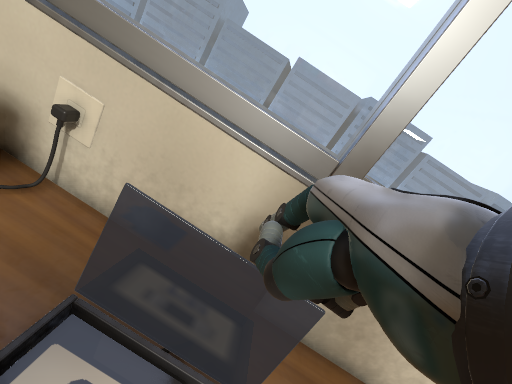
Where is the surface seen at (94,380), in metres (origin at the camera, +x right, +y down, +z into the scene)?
(-0.141, 0.165, 0.212)

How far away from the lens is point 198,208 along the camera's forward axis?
0.411 m

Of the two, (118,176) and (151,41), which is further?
(118,176)

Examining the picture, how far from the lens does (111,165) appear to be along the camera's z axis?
0.415 meters

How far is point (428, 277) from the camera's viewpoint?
53 millimetres

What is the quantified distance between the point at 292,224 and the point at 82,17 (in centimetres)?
44.4

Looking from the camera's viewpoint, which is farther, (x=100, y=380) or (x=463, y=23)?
(x=463, y=23)

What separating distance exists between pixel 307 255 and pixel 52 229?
1.405 ft

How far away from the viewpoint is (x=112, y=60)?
1.185 feet

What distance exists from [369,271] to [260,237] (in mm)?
104

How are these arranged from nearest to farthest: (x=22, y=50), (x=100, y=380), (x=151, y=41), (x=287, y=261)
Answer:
(x=287, y=261) < (x=100, y=380) < (x=151, y=41) < (x=22, y=50)

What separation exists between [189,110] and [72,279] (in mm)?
283

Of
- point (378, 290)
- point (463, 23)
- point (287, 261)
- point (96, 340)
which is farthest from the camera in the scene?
point (463, 23)

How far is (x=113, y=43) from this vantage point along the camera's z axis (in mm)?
364

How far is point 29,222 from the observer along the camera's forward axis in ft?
1.167

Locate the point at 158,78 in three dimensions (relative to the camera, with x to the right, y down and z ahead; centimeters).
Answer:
(-14.6, -17.0, 36.3)

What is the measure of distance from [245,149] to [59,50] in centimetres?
32.3

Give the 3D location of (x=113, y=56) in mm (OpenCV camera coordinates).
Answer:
(-211, -201, 359)

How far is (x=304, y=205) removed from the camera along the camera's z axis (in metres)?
0.149

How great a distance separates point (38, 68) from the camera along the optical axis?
1.264 feet

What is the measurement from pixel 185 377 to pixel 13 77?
52.1cm

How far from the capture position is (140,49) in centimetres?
36.0

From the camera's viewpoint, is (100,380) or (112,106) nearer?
(100,380)
